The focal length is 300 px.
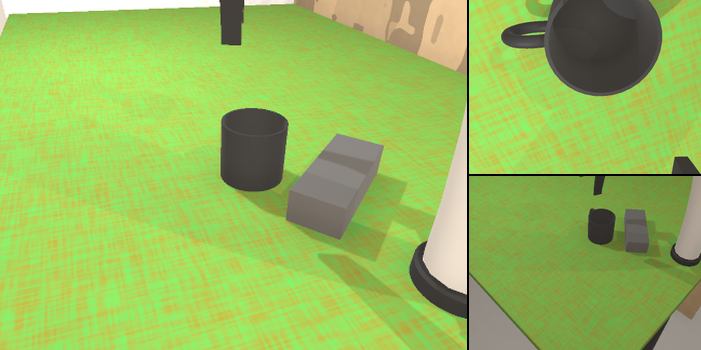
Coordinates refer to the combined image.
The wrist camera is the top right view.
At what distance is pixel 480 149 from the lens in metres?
0.337

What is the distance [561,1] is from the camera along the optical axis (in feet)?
0.648

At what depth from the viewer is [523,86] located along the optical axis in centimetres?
30.7

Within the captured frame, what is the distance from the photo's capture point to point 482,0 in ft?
0.880

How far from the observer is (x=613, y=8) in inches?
10.82

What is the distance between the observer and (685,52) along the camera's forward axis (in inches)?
11.89

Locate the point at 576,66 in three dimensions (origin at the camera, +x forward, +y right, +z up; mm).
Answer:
(265, -8, 18)

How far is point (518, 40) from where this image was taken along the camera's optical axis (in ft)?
0.714

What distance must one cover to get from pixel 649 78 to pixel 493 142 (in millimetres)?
186

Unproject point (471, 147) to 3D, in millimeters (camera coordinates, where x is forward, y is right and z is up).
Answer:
(336, -129, -69)

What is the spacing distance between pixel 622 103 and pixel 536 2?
137mm

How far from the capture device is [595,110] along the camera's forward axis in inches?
12.77

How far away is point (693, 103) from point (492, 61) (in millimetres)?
217
